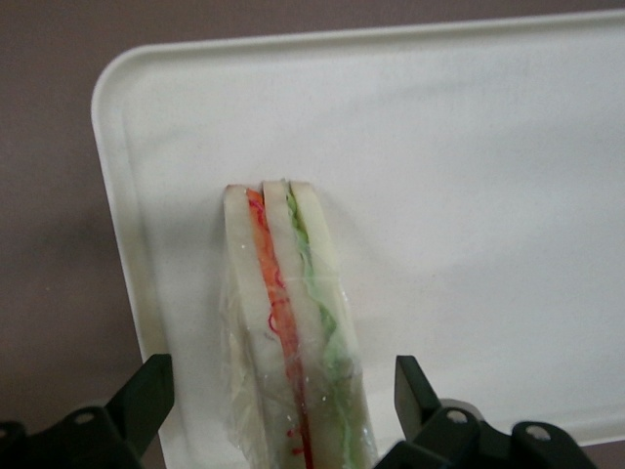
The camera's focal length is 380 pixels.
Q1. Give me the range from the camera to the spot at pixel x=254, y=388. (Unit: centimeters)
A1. 14.5 cm

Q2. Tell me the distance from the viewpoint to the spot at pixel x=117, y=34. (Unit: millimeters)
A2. 190 mm

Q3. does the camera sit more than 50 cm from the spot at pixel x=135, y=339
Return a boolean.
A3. False

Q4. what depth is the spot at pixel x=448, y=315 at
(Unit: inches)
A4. 9.3 in

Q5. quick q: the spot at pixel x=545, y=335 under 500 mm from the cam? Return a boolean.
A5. True

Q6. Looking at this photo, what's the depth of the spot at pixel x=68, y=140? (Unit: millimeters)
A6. 198 mm

